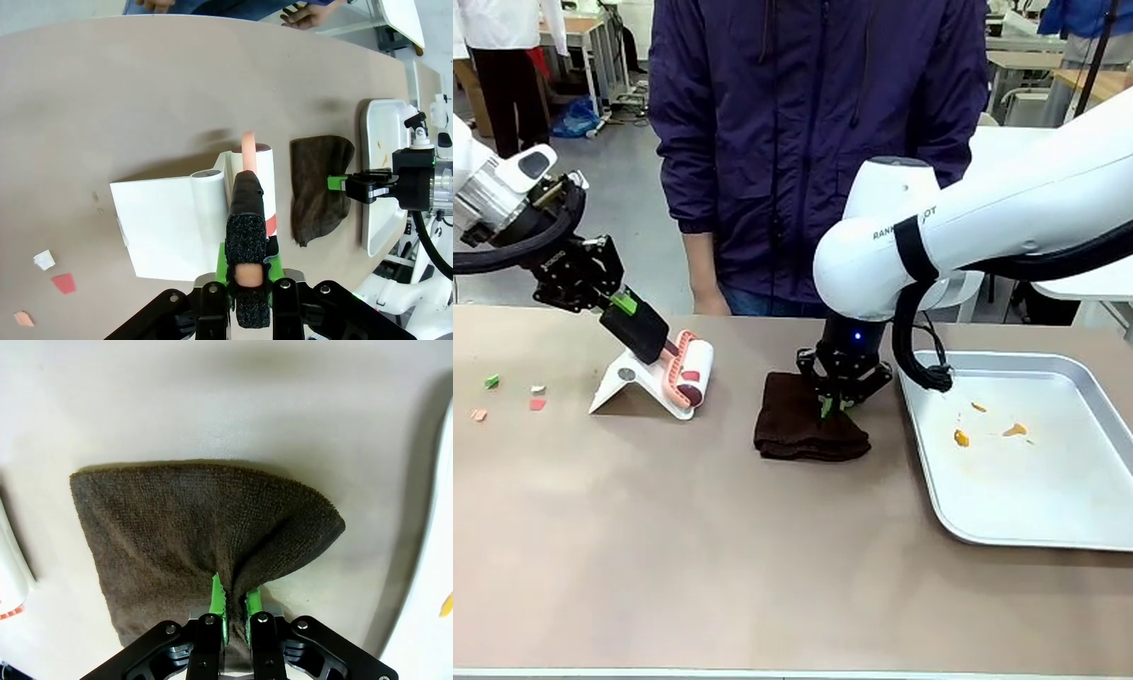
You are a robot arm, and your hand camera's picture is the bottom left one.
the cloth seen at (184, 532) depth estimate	0.137 m
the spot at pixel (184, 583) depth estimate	0.152 m
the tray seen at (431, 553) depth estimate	0.130 m
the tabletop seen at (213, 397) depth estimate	0.116 m
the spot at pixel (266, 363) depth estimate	0.106 m
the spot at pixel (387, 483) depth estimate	0.121 m
